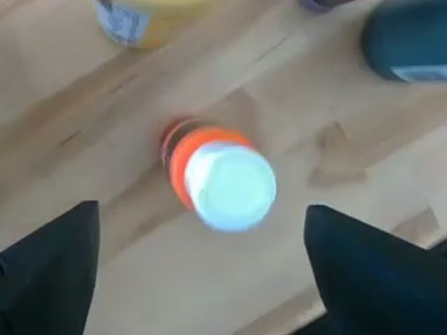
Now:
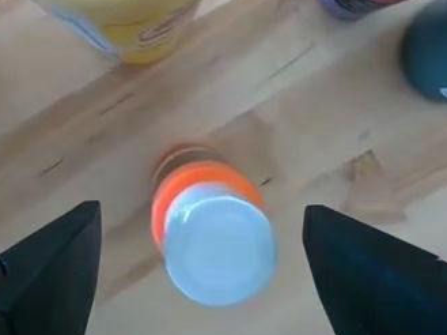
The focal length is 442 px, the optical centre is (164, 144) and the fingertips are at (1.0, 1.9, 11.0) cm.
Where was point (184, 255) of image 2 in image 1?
[209, 191]
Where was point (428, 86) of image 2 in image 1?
[385, 67]
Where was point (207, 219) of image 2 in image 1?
[225, 166]
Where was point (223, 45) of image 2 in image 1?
[216, 32]
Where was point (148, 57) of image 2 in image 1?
[156, 43]
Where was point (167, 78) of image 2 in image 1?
[168, 60]
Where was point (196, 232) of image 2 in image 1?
[218, 174]
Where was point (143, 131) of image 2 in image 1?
[149, 106]
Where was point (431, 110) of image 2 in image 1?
[386, 88]
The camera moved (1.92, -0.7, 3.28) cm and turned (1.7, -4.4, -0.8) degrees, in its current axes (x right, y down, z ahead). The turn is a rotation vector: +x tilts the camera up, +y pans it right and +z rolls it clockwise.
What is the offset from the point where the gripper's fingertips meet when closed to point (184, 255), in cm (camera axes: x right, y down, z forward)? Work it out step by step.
Match in image 1: (209, 191)
Lens distortion: small
With the camera's turn undone = (209, 191) rotated by (-1.7, 4.4, 0.8) degrees = (243, 206)
Disparity in x = 243 − 184 = 59 px
Pixels from centre = 243 − 164 = 79 px
Depth = (focal length × move right − pixels from centre × move ahead) / disparity = (442 × 1.92 − 79 × 3.28) / 59 = (848.64 − 259.12) / 59 = 589.52 / 59 = 10.0 cm
Right of the camera = (x − centre x) × depth / focal length = (184 − 164) × 10.0 / 442 = 0.5 cm
Down from the camera = (y − centre y) × depth / focal length = (255 − 144) × 10.0 / 442 = 2.5 cm
From the fingertips = (right, down, depth) − fingertips = (0.5, 2.5, 10.0) − (1.0, 1.9, 11.0) = (-0.5, 0.6, -1.0) cm
Would the fingertips close on that exact spot? yes
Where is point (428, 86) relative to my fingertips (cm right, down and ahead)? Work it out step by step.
Match in image 1: (385, 67)
Lens distortion: small
With the camera's turn undone = (385, 67) rotated by (-1.7, 4.4, 0.8) degrees = (429, 81)
Disparity in y = 81 − 86 = -5 px, too small to triangulate
Depth ≈ 18.6 cm
Right of the camera ≈ 11.3 cm
Down from the camera ≈ -2.4 cm
From the fingertips = (right, down, depth) − fingertips = (11.3, -2.4, 18.6) − (1.0, 1.9, 11.0) = (10.3, -4.3, 7.6) cm
Would the fingertips close on that exact spot? no
